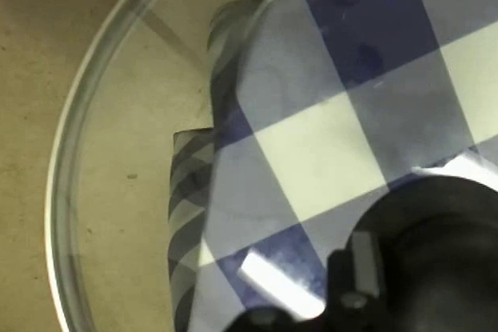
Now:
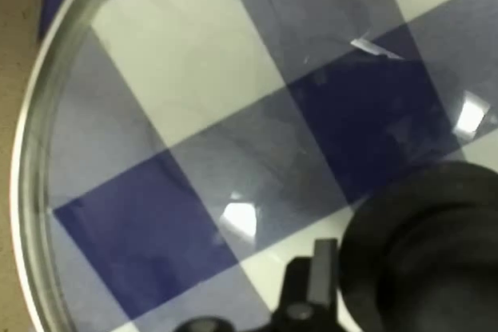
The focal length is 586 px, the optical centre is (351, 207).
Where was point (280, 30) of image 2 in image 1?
[386, 148]
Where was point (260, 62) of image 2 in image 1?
[370, 168]
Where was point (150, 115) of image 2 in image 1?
[290, 201]
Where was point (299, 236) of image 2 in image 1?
hidden
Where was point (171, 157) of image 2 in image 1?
[301, 229]
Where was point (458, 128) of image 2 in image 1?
out of view
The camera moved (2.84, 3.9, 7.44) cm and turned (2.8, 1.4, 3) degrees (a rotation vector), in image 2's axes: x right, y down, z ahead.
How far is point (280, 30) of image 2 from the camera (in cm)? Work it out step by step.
In image 1: (386, 148)
Lens distortion: small
Without the rotation = (386, 148) rotated by (-2.8, -1.4, -3) degrees = (369, 175)
Disparity in y = 175 - 30 = 145 px
Pixels from centre = 175 - 207 = -32 px
Depth = (focal length * move down - pixels from centre * move ahead) / disparity = (586 * 3.9 - (-32) * 7.44) / 145 = (2285.4 - (-238.08)) / 145 = 2523.48 / 145 = 17.4 cm
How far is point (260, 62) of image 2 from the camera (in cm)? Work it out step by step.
In image 1: (370, 168)
Lens distortion: small
Without the rotation = (370, 168) rotated by (-2.8, -1.4, -3) degrees = (354, 196)
Disparity in y = 196 - 62 = 134 px
Pixels from centre = 196 - 207 = -11 px
Depth = (focal length * move down - pixels from centre * move ahead) / disparity = (586 * 3.9 - (-11) * 7.44) / 134 = (2285.4 - (-81.84)) / 134 = 2367.24 / 134 = 17.7 cm
